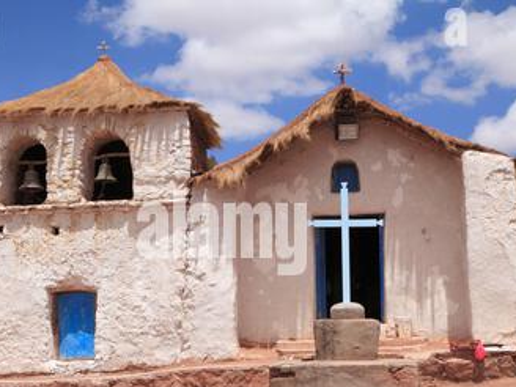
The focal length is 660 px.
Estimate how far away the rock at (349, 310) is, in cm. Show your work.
Opposite edges: (330, 311), (365, 310)
Actual size ≈ 33.5 cm
Size in pixels = √((365 - 330)² + (311 - 310)²) = 35 px
Depth = focal length × actual size / size in pixels = 660 × 33.5 / 35 = 631.7 cm
